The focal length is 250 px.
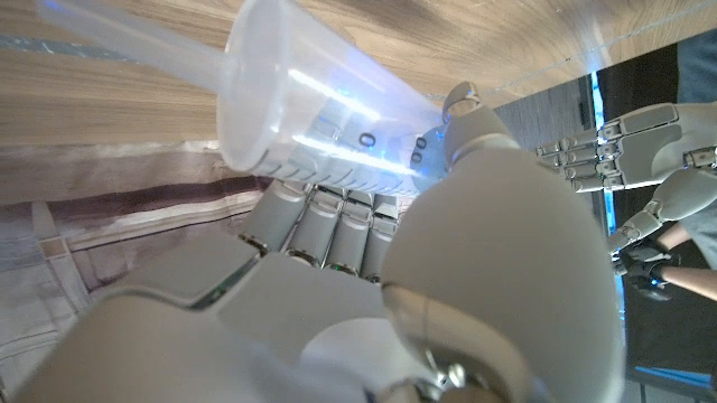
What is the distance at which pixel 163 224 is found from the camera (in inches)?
15.51

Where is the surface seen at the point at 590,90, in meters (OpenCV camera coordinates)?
(1.308, -0.638, 1.437)

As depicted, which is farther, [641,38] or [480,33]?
[641,38]

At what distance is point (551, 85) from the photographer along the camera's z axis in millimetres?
634

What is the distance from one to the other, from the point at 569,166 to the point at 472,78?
0.218 metres

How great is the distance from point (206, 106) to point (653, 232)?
596 mm

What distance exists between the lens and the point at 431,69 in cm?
38.1

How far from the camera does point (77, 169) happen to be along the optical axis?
0.359 m

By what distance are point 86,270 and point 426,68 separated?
542mm

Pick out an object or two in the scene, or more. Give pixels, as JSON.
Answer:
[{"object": "syringe barrel", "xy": [325, 106]}]

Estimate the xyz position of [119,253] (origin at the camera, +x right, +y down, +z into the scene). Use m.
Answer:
(-0.348, 0.057, 0.358)

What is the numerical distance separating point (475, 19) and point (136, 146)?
0.521 m

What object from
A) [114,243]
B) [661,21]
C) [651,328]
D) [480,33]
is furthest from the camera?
[651,328]

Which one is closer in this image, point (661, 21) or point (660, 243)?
point (660, 243)

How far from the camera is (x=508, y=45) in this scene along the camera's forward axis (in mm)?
353

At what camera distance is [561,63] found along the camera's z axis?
0.485 meters

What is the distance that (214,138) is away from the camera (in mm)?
469

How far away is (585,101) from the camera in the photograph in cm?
149.8
